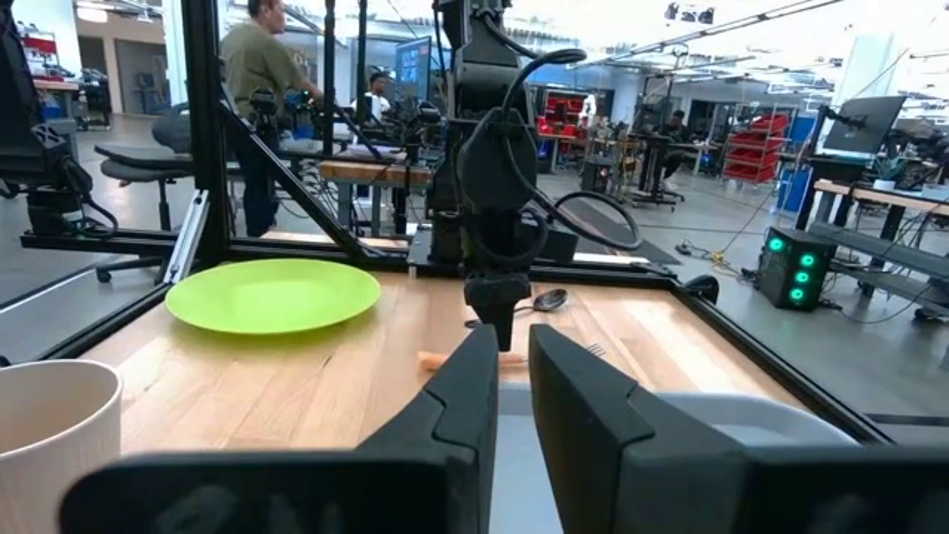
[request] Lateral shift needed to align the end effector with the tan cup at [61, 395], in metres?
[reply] left 0.224 m
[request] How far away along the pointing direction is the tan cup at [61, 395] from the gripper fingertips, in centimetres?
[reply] 11.2 cm
